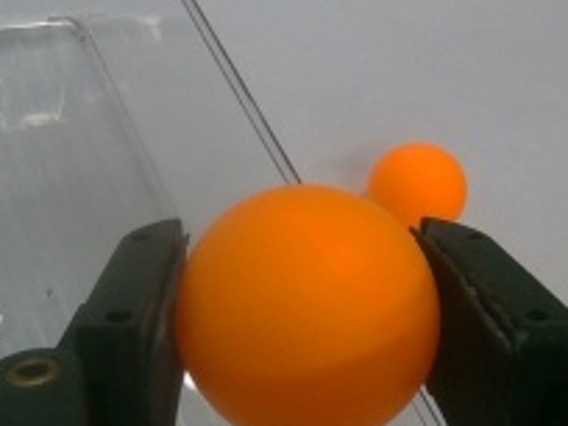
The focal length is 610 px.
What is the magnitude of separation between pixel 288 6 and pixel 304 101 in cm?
6.6

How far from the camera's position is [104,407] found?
7.2cm

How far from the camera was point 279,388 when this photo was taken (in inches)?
2.94

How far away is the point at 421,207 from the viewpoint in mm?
241

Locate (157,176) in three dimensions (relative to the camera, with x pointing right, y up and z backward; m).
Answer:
(-0.051, 0.014, -0.238)

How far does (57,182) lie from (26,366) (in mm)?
166

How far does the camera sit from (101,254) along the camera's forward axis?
210mm

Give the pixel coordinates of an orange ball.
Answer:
(307, 313)

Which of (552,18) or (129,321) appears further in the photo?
(552,18)

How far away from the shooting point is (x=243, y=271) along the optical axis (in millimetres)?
73

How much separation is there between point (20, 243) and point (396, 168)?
0.472 feet

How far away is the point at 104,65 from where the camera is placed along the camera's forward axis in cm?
25.6

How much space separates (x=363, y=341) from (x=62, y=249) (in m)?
0.162

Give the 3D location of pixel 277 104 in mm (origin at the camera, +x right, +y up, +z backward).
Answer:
(-4, 50, -284)

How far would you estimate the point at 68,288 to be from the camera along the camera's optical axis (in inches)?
7.86

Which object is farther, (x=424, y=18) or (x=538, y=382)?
(x=424, y=18)

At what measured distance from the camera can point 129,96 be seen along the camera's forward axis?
256 millimetres
